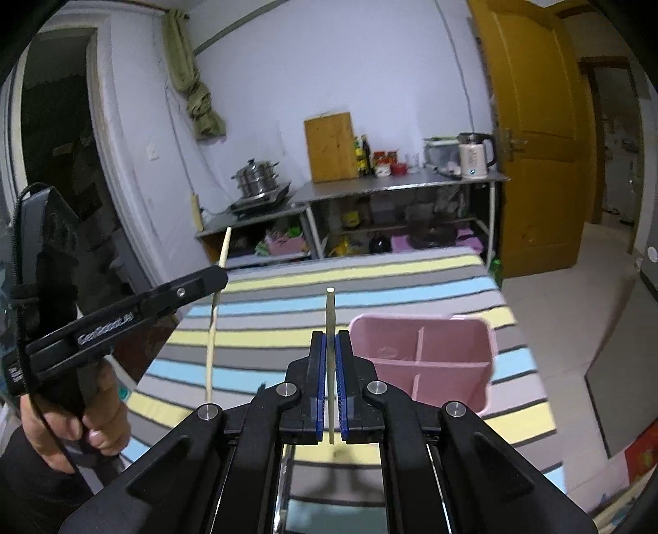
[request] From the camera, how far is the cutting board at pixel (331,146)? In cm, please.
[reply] 146.5 cm.
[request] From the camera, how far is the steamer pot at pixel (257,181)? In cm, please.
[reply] 138.4 cm.
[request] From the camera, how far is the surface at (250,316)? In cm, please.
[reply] 55.7 cm.
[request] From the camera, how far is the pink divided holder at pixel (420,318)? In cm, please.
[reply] 25.0 cm.
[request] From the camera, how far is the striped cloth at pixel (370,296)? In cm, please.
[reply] 52.4 cm.
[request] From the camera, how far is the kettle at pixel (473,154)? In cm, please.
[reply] 99.5 cm.
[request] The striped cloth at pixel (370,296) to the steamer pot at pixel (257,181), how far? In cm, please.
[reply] 116.3 cm.
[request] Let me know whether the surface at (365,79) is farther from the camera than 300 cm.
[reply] No.
